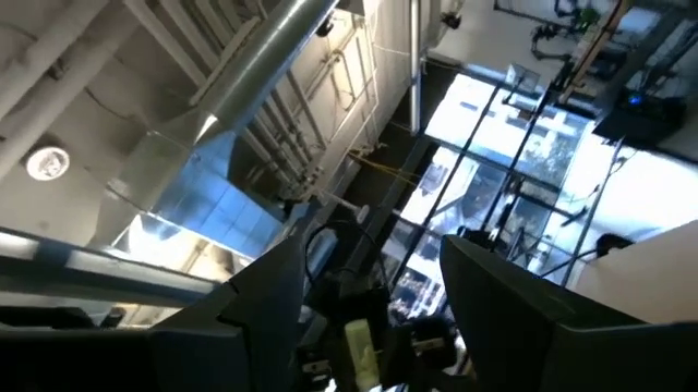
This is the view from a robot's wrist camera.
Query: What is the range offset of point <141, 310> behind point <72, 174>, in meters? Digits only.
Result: 1.23
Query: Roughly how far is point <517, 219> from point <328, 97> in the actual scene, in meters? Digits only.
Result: 2.60
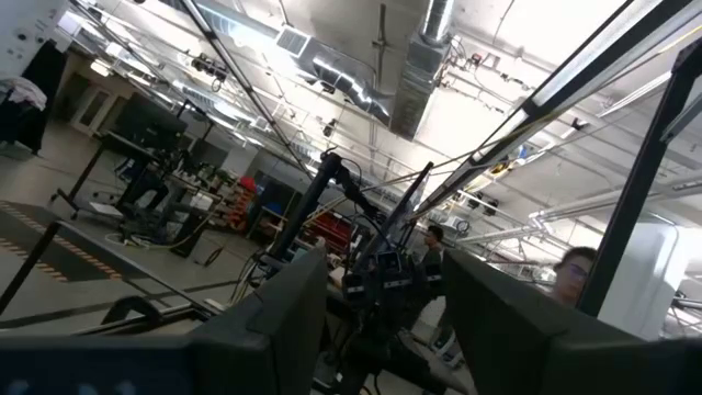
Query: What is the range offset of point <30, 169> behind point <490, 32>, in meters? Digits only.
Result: 0.74
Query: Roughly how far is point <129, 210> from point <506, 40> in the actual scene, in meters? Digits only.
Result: 3.42
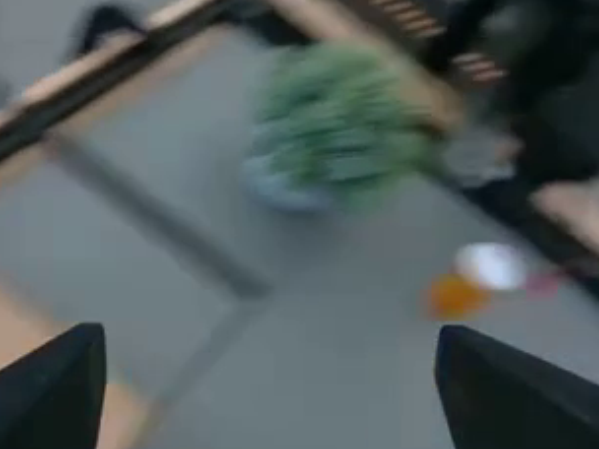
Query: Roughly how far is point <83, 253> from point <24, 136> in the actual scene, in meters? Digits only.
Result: 0.10
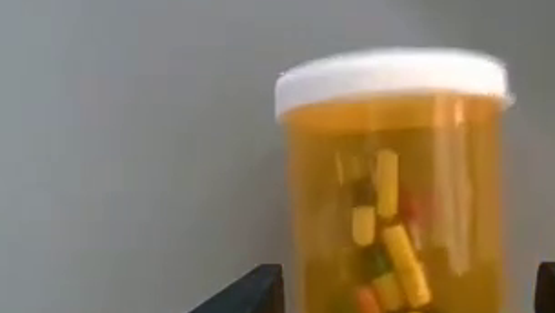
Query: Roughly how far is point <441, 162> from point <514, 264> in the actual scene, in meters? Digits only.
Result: 0.04
